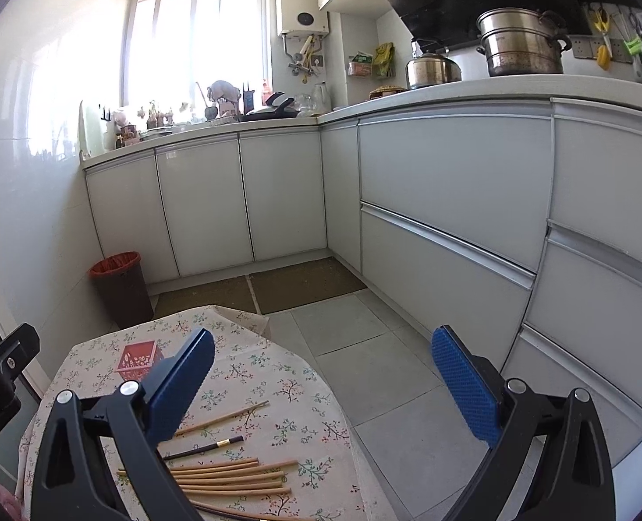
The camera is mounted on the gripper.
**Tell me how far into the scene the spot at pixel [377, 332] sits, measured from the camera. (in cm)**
It's roughly 93.4 centimeters from the lens.

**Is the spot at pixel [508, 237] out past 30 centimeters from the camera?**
yep

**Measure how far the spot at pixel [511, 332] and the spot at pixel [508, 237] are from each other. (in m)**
roughly 0.208 meters

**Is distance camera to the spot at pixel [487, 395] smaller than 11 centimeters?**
yep

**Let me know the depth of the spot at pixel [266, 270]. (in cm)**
It's 144.0 centimeters away.

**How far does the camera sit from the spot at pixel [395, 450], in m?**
Around 0.509 meters.

